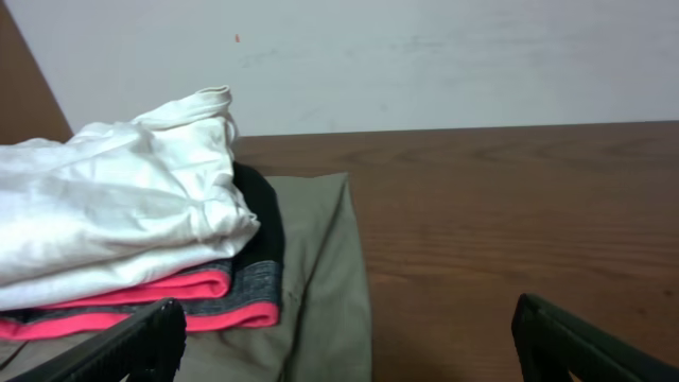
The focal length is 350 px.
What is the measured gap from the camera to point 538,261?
32.9cm

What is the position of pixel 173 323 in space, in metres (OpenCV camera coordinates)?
(-0.044, 0.034, 0.089)

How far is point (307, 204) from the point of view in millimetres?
350

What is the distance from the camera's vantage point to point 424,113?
1.945 ft

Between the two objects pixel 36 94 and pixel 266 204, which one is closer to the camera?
pixel 266 204

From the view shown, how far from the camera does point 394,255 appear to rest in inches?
13.77

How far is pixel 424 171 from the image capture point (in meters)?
0.485

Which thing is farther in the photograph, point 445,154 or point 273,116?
point 273,116

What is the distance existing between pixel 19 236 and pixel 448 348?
0.285m

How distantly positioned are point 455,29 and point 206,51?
1.296 ft

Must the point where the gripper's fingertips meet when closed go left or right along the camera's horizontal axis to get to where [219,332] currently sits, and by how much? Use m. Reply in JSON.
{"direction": "left", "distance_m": 0.081}

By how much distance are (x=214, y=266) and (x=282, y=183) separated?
6.28 inches

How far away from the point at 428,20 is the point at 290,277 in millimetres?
442

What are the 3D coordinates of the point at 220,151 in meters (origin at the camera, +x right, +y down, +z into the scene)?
(-0.110, -0.036, 0.309)

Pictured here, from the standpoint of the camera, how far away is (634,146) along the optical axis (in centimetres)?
50.5

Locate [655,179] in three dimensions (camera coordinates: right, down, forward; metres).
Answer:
(0.396, -0.015, 0.431)

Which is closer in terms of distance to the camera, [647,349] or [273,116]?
[647,349]

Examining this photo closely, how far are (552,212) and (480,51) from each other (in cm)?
28.4

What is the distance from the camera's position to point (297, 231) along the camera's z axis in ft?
1.019

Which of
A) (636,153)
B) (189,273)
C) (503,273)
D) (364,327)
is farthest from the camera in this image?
(636,153)

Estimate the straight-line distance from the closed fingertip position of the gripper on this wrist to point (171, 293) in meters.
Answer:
0.181

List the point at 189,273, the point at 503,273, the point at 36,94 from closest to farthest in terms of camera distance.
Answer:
the point at 189,273
the point at 503,273
the point at 36,94

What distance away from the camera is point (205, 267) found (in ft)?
0.789

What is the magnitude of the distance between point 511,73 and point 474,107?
7.5 cm

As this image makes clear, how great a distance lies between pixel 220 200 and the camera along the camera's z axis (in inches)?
9.30

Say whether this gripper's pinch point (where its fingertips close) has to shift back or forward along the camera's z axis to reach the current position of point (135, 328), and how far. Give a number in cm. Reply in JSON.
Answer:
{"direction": "back", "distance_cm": 2.1}

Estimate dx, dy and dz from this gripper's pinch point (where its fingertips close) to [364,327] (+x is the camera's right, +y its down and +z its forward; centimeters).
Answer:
(1.8, 7.2, 17.3)
